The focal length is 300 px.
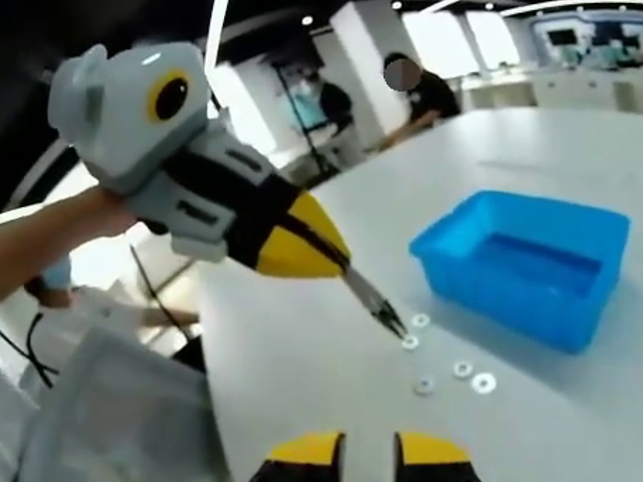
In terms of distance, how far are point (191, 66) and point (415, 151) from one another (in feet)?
2.42

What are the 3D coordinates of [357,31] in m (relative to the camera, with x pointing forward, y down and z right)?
(3.159, -2.738, 0.331)

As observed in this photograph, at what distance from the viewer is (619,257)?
0.409 feet

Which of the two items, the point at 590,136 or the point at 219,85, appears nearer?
the point at 590,136

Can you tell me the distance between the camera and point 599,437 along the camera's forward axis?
0.270ft

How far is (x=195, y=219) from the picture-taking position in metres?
0.15

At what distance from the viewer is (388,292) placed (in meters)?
0.30

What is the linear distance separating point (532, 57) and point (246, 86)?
182.78 inches

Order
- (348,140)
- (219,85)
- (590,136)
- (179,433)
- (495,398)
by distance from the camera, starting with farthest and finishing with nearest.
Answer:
(219,85), (348,140), (590,136), (179,433), (495,398)

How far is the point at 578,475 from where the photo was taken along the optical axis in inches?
2.90

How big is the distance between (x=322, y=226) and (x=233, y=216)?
0.168 feet

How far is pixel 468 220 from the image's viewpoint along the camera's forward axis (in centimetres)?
28.0

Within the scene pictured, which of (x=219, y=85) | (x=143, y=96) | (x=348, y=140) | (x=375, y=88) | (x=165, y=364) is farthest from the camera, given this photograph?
(x=375, y=88)

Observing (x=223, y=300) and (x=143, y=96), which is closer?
(x=143, y=96)

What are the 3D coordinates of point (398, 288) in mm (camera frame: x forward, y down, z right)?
(298, 48, 79)

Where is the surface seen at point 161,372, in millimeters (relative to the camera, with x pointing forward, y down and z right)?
(289, 143, -194)

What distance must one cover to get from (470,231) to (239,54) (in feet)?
13.24

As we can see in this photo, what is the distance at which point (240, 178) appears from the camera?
6.64 inches

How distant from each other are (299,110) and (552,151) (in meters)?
1.63

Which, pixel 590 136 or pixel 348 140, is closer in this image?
pixel 590 136

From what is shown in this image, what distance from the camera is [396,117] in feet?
11.94

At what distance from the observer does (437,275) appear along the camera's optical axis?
24.4 cm

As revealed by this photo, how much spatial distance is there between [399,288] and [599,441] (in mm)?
236
